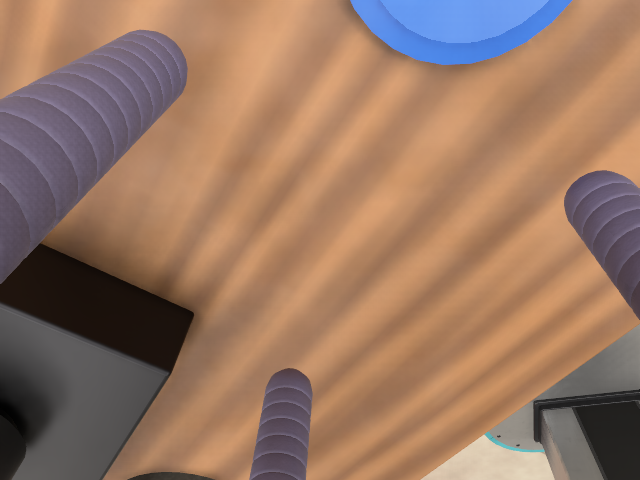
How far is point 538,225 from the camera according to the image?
6.86 inches

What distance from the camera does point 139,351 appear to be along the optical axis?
0.586 feet

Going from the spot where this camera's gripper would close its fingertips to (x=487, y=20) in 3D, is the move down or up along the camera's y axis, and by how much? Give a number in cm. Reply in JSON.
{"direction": "up", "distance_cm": 5.6}

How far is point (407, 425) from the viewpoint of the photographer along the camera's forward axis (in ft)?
0.802

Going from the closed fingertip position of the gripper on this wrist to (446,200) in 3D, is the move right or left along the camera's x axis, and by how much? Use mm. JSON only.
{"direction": "right", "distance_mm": 37}

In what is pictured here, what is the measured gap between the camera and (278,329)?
8.31 inches

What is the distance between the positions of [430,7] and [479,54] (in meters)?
0.021

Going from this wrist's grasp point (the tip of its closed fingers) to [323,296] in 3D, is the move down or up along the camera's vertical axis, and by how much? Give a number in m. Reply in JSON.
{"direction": "down", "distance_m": 0.026}

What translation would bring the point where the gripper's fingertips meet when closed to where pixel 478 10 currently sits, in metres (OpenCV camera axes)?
(0.034, -0.058, -0.014)

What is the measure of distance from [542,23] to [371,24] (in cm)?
4.7

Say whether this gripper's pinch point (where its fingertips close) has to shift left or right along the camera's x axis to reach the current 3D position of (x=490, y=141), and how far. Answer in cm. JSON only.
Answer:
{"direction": "right", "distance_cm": 4.9}

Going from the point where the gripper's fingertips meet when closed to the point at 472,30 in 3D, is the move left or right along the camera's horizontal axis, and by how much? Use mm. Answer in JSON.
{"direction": "right", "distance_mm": 34}

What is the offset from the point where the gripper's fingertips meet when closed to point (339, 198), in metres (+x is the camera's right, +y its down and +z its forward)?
(-0.001, -0.012, 0.032)

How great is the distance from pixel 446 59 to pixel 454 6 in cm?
1.5

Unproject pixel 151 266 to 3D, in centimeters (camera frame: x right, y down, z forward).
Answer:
(-6.9, 1.1, 19.5)

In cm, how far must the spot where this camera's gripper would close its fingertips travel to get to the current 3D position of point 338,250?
4.5

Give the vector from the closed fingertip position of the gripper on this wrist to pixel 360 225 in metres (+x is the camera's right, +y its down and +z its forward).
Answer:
(0.007, -0.003, 0.038)

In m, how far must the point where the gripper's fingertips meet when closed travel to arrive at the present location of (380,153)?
0.036

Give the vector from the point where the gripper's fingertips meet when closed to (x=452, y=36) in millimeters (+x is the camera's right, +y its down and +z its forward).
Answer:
(29, -53, -10)

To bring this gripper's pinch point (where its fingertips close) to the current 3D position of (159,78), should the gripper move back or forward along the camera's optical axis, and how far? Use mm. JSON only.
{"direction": "back", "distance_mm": 46}
